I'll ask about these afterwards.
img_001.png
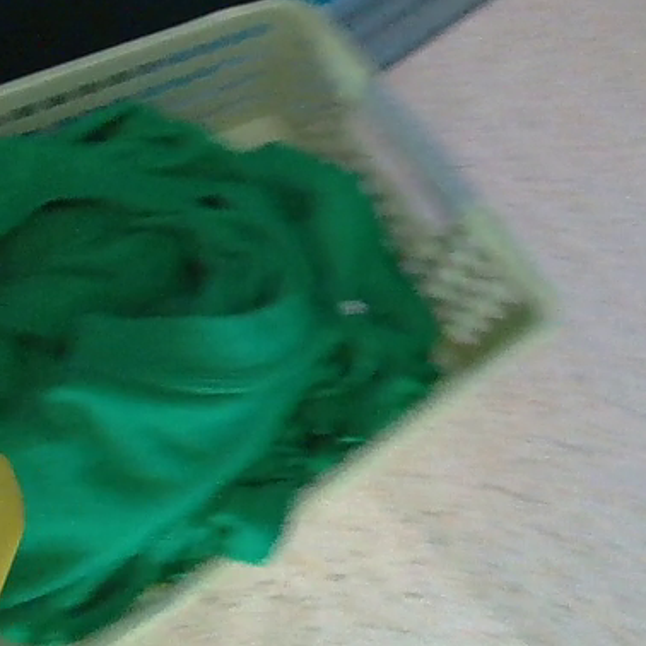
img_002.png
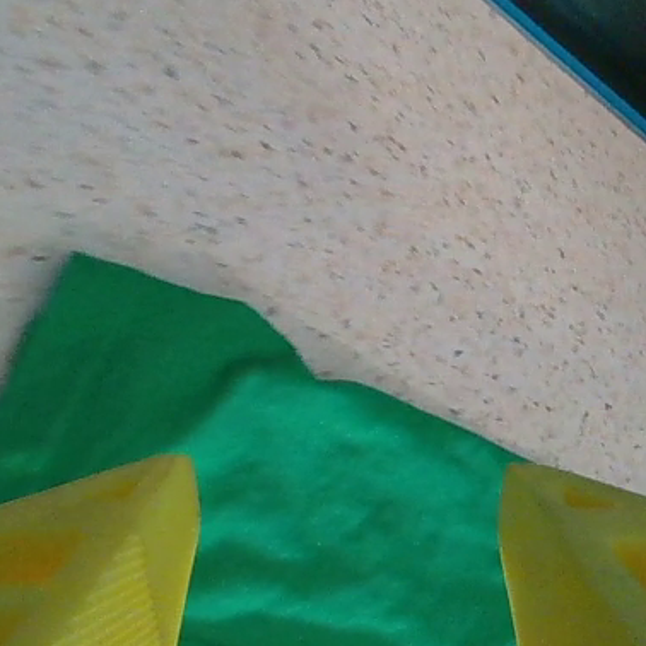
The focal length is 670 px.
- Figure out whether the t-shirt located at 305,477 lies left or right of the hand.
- Left, judging by the image.
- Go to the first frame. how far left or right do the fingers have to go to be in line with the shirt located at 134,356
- About 0.068 metres left.
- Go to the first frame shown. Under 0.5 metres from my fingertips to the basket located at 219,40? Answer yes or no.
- yes
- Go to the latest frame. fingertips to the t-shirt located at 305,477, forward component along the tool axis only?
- The t-shirt located at 305,477 is 0.100 metres ahead.
